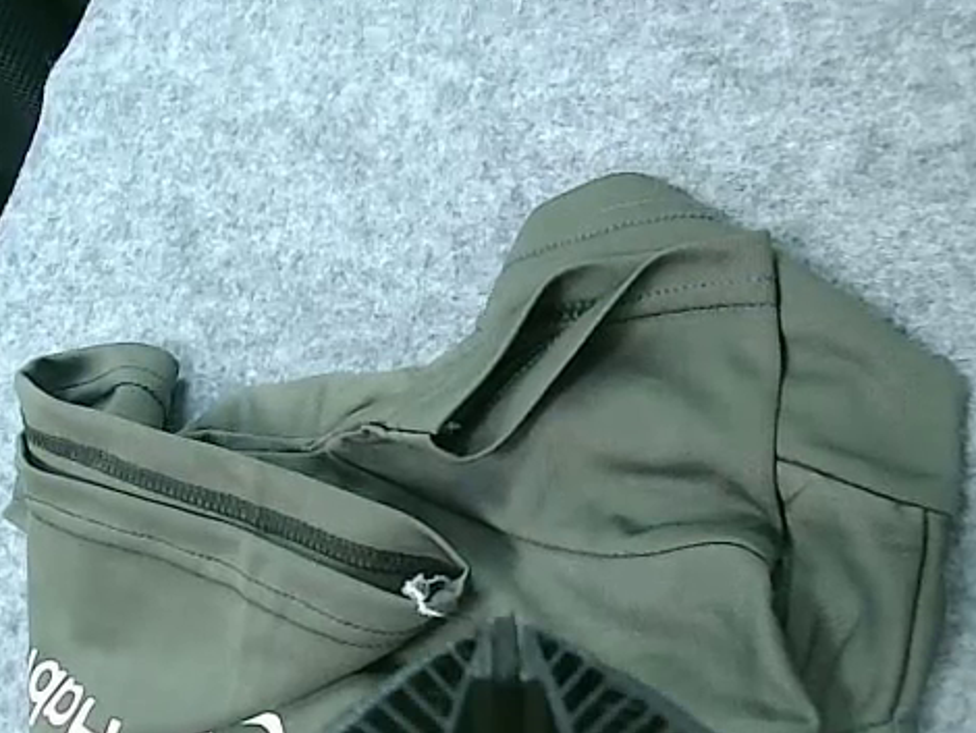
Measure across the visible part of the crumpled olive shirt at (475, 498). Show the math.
Actual size ≈ 26.0 cm
Endpoints: (18, 481), (958, 517)
Size in the image = √((958 - 18)² + (517 - 481)²) = 941 px
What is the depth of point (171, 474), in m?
0.259
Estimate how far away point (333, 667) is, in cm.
24.6
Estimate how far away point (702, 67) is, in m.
0.263
